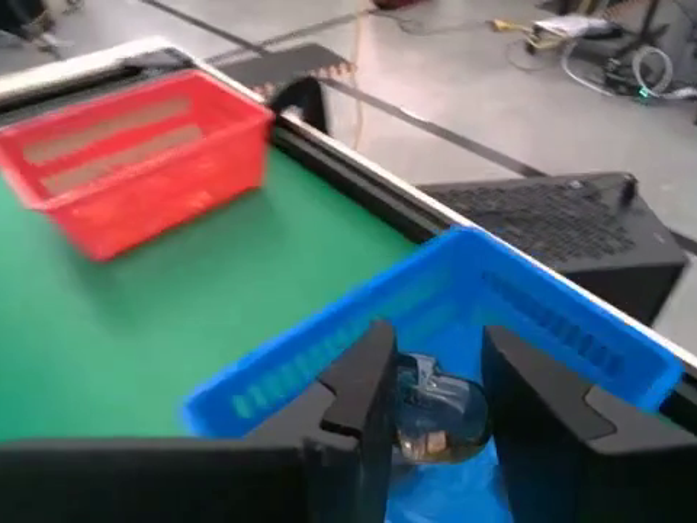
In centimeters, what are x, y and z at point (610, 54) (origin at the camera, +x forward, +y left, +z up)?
(240.1, -142.3, 112.5)

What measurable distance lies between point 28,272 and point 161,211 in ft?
0.297

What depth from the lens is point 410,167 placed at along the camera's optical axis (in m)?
1.892

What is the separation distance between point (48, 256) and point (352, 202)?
0.677 ft

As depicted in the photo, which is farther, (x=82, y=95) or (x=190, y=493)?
(x=82, y=95)

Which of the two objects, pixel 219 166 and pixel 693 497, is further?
pixel 219 166

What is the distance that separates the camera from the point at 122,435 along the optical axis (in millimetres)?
234

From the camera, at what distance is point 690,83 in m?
2.117

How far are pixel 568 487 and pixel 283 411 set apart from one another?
1.56 inches

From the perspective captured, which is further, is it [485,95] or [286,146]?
[485,95]

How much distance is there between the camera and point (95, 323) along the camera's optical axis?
0.287m

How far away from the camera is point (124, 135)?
14.84 inches

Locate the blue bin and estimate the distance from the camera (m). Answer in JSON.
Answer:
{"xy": [565, 342], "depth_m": 0.203}

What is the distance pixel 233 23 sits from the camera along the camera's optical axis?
3.219 metres

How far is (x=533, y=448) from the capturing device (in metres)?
0.069

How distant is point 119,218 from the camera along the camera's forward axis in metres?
0.309

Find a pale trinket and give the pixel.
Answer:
(434, 410)

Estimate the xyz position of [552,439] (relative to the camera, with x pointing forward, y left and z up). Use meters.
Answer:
(0.063, -0.029, -0.025)

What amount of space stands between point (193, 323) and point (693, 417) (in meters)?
0.266
